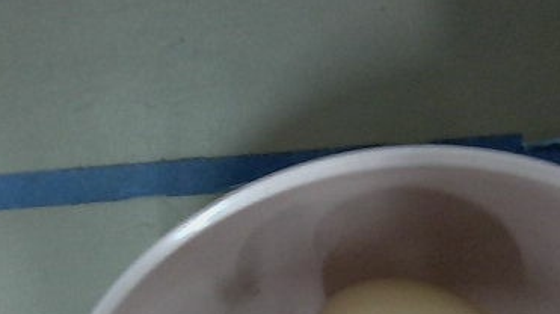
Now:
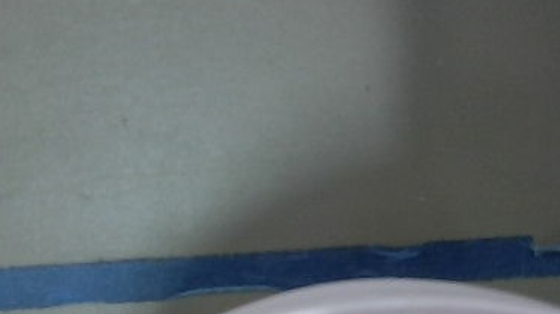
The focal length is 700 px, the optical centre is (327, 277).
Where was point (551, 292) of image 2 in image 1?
hidden
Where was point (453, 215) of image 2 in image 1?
[455, 116]
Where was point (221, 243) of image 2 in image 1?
[262, 143]
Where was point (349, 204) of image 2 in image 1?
[368, 108]
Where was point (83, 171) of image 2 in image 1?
[148, 83]
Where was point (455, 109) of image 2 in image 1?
[456, 25]
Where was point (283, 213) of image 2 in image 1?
[313, 117]
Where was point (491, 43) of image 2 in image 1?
out of view
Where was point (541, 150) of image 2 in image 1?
[529, 59]
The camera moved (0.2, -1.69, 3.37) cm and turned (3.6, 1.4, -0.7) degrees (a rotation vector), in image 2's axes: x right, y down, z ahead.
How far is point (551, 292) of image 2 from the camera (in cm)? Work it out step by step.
Same point in image 1: hidden, so can't triangulate
Depth by eye ≈ 16.0 cm
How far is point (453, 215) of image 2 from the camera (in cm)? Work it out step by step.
Same point in image 1: (455, 116)
Lens distortion: small
With the camera's turn undone = (455, 116) rotated by (-3.6, -1.4, 0.7) degrees = (438, 164)
Disparity in y = 164 − 215 = -51 px
Pixels from centre = 164 − 277 = -113 px
Depth = (focal length × move down − pixels from centre × move ahead) ÷ disparity = (700 × (-1.69) − (-113) × 3.37) ÷ (-51) = (-1183 − (-380.81)) ÷ (-51) = -802.19 ÷ (-51) = 15.7 cm
